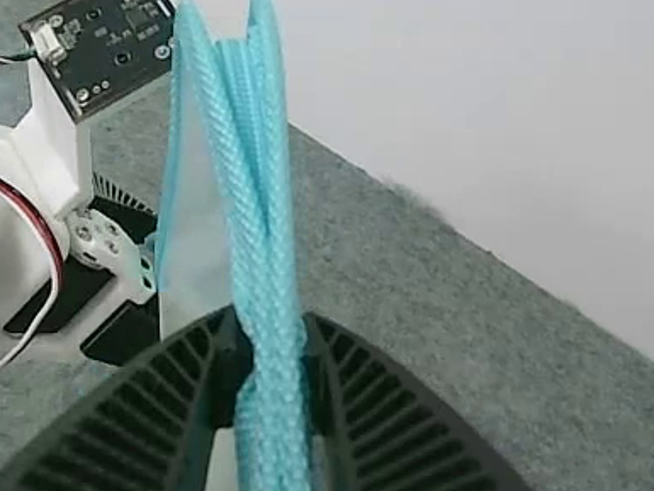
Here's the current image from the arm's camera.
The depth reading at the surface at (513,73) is 522 millimetres.
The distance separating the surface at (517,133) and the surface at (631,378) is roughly 193 millimetres.
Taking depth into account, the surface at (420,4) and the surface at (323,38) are 94 millimetres apart.
